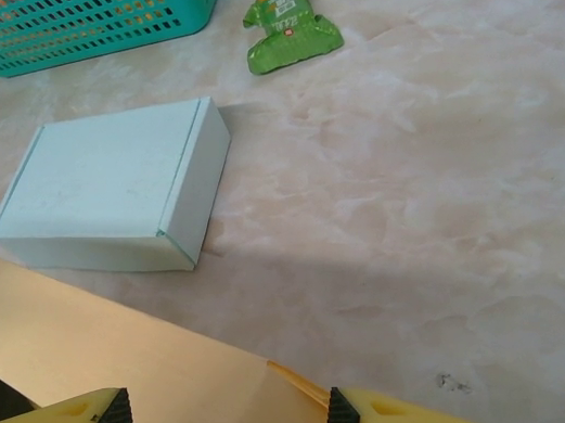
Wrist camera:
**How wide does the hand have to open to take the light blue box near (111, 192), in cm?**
11.0 centimeters

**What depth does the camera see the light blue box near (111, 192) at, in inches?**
10.4 inches

